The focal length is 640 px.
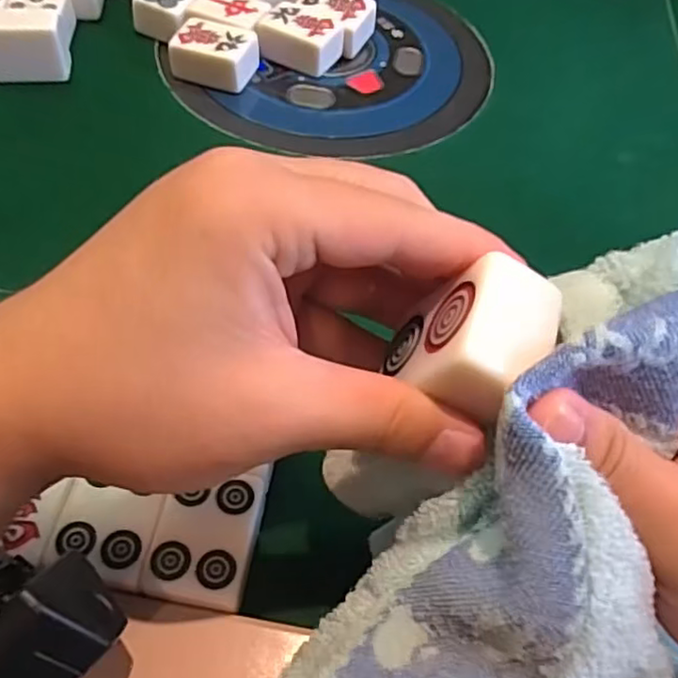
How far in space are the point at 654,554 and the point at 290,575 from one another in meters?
0.14

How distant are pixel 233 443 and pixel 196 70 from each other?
35.1cm

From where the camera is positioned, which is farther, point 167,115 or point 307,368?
point 167,115

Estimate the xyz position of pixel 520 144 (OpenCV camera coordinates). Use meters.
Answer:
(0.118, -0.126, 0.431)

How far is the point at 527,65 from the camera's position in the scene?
493 mm

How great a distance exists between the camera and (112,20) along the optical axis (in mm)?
474

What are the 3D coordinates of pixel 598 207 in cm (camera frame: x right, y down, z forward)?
(15.8, -8.0, 40.3)

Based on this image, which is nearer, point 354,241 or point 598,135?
point 354,241

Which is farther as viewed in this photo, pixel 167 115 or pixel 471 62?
pixel 471 62

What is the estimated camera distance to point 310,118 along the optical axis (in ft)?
1.42

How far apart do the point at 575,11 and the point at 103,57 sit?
37.5 cm

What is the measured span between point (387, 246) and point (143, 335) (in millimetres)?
62

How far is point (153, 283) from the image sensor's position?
14.3 centimetres

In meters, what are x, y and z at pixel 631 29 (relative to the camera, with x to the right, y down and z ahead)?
(0.235, -0.248, 0.540)

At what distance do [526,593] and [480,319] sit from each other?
6.4 centimetres

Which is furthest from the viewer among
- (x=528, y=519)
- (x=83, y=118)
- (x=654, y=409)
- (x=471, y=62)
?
(x=471, y=62)

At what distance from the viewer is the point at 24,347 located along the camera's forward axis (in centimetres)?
14.7

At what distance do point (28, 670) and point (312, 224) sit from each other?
143 mm

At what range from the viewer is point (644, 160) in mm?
429

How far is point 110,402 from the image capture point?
0.14 metres

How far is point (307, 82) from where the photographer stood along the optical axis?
45.2 cm

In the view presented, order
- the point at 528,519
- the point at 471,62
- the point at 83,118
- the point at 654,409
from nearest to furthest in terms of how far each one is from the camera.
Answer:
the point at 528,519 < the point at 654,409 < the point at 83,118 < the point at 471,62

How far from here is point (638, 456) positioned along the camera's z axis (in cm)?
15.7
